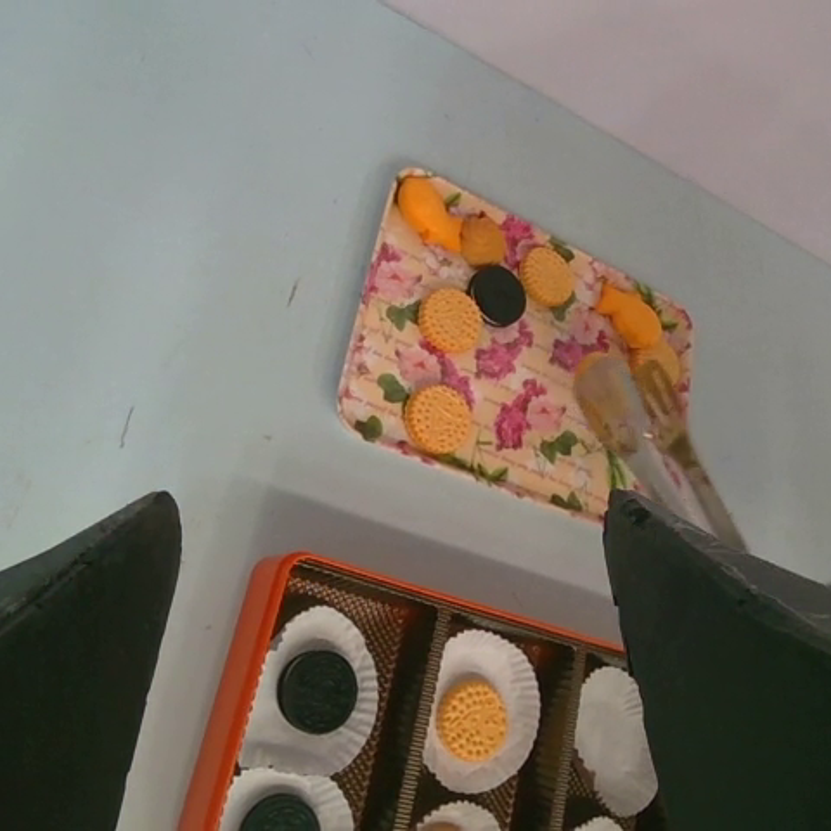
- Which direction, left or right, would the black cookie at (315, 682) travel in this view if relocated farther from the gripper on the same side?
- Left
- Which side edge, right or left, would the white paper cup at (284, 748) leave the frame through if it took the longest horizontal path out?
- Right
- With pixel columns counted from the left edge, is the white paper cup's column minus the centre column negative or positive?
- Negative
